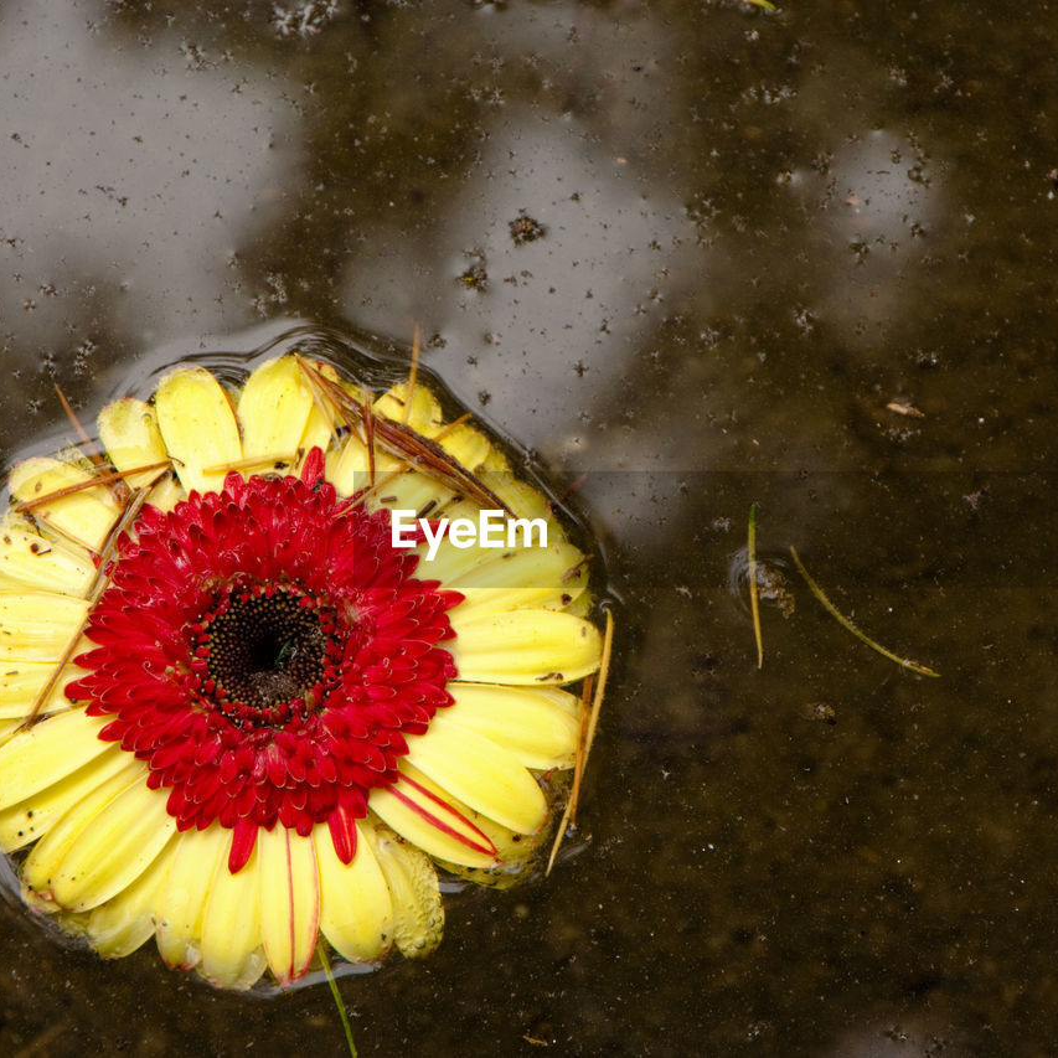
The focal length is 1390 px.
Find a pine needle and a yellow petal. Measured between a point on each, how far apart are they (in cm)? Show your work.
Pine needle: pixel (584, 741), depth ≈ 21.7 cm
Yellow petal: pixel (524, 646), depth ≈ 20.9 cm
Difference across the image ≈ 1.8 cm
Depth difference = 21.7 − 20.9 = 0.8 cm
Distance = √(difference across the image² + depth difference²) = √(1.8² + 0.8²) = 2.0 cm
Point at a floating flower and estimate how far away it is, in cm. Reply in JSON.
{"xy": [267, 672], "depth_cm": 21.0}
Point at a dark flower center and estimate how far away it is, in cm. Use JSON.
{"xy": [269, 655], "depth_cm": 21.0}
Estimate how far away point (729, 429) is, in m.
0.217
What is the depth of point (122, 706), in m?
0.203
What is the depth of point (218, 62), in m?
0.220
